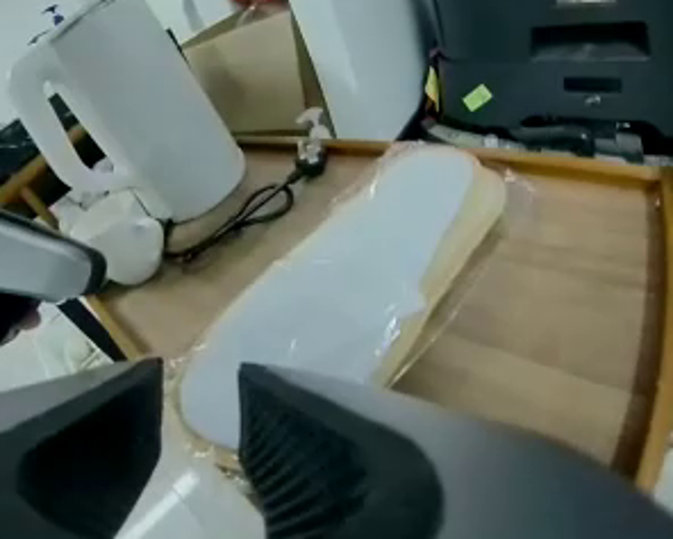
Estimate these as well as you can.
In terms of depth, which comes first from the camera: the slippers near [367, 267] or pixel [69, 201]?
1) the slippers near [367, 267]
2) pixel [69, 201]

1) the slippers near [367, 267]

In terms of depth, which comes first from the camera: pixel [269, 108] or pixel [1, 62]?
1) pixel [1, 62]
2) pixel [269, 108]

2) pixel [269, 108]

In terms of depth, which comes first from the camera: pixel [212, 1] or pixel [19, 153]?
1) pixel [19, 153]
2) pixel [212, 1]

1) pixel [19, 153]

